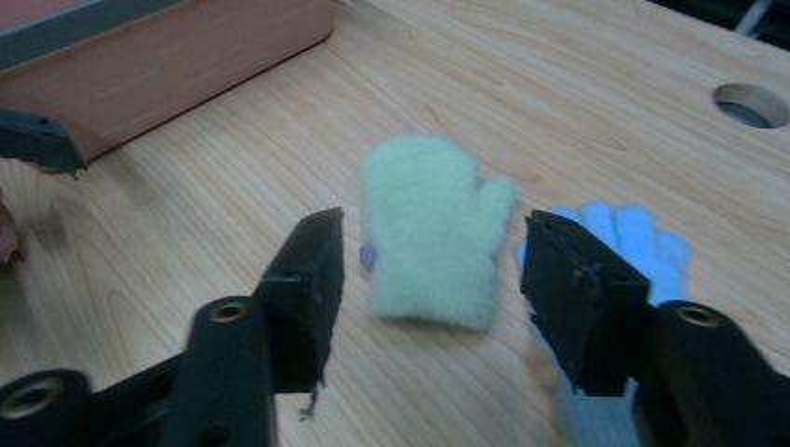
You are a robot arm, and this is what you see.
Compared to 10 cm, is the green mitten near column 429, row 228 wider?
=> no
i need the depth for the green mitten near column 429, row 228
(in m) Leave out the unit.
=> 0.206
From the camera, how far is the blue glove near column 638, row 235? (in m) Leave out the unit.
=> 0.214
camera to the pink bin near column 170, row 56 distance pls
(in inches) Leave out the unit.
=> 10.1
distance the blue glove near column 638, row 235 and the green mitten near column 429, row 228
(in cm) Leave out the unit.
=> 11.2
